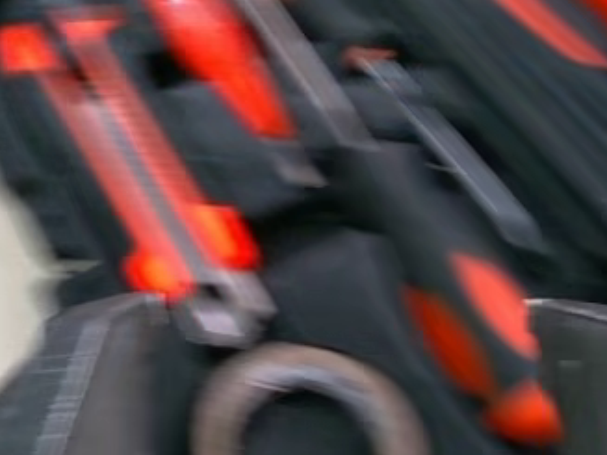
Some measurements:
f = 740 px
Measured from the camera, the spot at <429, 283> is 19.8 cm away.
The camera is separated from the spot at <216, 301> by 19.4 cm.
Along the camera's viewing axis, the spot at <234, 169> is 21.6 cm out.
